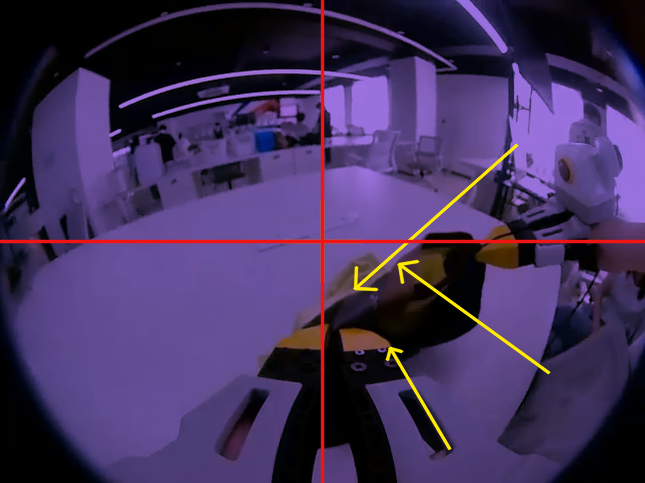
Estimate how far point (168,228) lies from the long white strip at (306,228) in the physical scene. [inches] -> That's roughly 20.7 in.
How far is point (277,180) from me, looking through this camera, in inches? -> Roughly 40.7 in.
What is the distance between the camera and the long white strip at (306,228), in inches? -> The depth is 22.8 in.
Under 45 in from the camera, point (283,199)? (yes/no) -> Yes
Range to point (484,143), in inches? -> Close to 139.5 in.
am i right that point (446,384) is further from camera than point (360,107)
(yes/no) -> No
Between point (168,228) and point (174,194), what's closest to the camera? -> Point (168,228) is closest.
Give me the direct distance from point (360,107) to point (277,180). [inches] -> I'd say 268.5 in.
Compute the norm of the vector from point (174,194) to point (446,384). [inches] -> Estimated: 97.9 in.
